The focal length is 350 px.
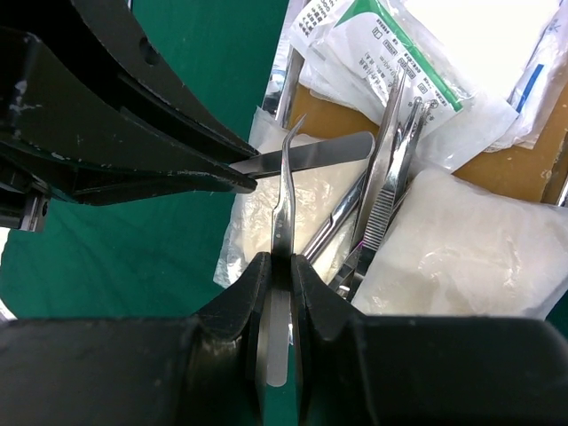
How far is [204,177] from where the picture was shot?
0.14 m

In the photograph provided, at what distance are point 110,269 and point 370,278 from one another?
28.7 centimetres

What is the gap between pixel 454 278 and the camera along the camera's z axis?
16.1cm

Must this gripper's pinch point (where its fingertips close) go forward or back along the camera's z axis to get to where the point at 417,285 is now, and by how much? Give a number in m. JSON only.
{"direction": "forward", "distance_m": 0.022}

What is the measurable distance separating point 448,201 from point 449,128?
0.129ft

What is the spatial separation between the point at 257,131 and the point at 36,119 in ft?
0.56

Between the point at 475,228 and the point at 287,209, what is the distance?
90 millimetres

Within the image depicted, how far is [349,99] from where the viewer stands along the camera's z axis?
21.1 centimetres

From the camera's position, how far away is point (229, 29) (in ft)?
0.90

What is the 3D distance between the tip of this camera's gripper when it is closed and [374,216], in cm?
7.0

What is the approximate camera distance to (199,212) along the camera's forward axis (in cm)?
29.4

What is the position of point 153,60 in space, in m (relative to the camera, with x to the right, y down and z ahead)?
(-0.042, -0.049, 0.113)

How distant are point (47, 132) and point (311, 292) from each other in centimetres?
7.5

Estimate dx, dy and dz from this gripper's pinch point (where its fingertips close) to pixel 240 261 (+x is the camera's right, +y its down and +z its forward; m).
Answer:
(-0.028, 0.017, 0.106)

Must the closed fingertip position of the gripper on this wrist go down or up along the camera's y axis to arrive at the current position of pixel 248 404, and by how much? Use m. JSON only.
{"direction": "down", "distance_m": 0.018}

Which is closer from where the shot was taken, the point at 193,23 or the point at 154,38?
the point at 193,23

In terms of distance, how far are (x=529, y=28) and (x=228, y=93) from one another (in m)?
0.20

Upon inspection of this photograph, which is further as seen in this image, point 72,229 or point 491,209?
point 72,229

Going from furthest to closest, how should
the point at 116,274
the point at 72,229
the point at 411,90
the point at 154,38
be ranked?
1. the point at 72,229
2. the point at 116,274
3. the point at 154,38
4. the point at 411,90

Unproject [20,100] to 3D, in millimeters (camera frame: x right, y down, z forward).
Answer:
(-51, -22, 68)

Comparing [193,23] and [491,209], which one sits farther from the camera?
[193,23]

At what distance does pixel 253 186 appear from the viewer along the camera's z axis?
17.0 cm

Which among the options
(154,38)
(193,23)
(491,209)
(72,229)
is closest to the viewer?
(491,209)

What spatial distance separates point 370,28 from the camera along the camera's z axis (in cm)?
18.4

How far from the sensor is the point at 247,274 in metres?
0.12

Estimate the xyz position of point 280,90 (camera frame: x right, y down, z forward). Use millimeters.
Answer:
(-1, -82, 237)

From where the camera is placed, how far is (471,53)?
0.541ft
